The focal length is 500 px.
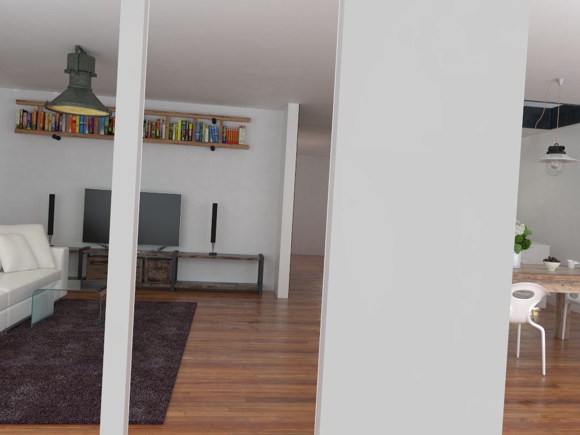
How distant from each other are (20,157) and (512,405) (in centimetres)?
628

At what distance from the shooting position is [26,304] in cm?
441

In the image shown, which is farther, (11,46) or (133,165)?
(11,46)

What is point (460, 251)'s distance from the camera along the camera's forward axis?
2.09 metres

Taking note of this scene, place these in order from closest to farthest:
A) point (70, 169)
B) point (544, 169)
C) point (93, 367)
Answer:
point (93, 367) → point (70, 169) → point (544, 169)

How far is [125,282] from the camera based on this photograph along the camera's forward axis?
192cm

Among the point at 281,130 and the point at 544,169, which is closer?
the point at 281,130

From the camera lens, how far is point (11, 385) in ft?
9.84

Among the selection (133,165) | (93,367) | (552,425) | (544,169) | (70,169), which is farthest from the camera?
(544,169)

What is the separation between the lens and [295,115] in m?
6.45

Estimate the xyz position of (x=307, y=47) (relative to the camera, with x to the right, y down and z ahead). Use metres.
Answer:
(0.15, -1.41, 4.17)

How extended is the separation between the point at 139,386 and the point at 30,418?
66 centimetres

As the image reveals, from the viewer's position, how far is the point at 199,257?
21.4 feet

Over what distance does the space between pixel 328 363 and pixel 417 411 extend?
0.44m

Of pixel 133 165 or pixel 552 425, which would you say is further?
pixel 552 425

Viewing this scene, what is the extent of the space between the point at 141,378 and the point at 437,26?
2.68m

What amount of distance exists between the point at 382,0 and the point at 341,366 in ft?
4.89

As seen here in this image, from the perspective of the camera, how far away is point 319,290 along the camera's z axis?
722cm

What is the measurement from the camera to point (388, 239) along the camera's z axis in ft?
6.74

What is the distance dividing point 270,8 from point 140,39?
1701mm

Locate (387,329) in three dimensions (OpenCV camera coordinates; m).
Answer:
(0.40, 0.46, 2.06)

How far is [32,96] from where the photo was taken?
6547mm

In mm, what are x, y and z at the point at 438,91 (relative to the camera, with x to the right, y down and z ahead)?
(611, -518, 2063)
